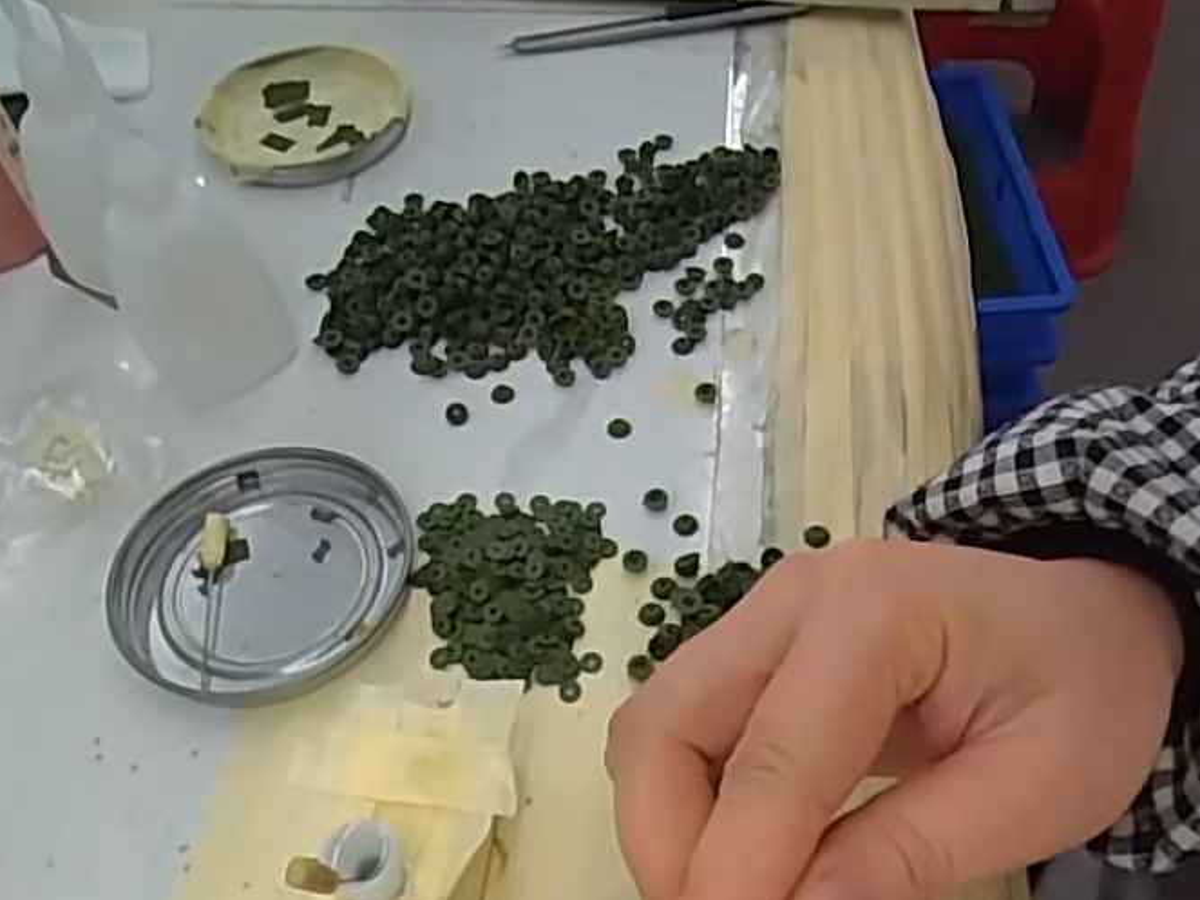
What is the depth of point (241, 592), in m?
0.297
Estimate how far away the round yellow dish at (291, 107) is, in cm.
43.0
